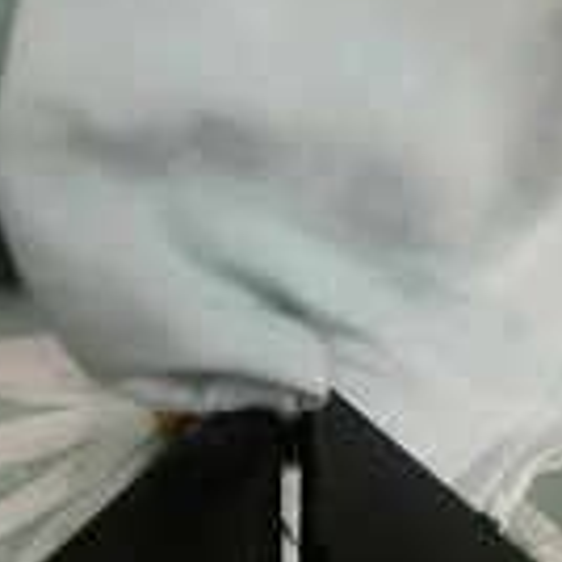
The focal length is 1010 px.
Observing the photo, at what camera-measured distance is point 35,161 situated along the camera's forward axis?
128 millimetres

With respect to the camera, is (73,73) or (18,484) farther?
(18,484)

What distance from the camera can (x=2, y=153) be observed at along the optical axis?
0.126 m

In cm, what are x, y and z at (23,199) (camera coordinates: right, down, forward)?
(-3.3, -1.1, 13.1)

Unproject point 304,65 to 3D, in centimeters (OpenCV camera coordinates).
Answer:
(0.3, -3.1, 14.2)

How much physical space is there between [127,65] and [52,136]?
13 millimetres

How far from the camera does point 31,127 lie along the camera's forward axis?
125 millimetres

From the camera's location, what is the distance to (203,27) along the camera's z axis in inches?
5.07

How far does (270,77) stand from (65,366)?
5.9 cm

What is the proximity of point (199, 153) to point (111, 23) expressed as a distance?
26mm

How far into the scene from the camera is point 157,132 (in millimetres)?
135

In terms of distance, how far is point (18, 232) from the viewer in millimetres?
135

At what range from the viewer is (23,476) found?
18.0cm

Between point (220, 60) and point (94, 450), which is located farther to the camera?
point (94, 450)

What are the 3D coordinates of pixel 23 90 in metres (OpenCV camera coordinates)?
(-0.031, -0.023, 0.121)

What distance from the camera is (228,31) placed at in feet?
0.431

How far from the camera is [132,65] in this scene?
12.6cm

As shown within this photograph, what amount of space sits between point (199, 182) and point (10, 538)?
0.291ft

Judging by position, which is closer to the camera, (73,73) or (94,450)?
(73,73)

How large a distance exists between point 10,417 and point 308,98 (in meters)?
0.071
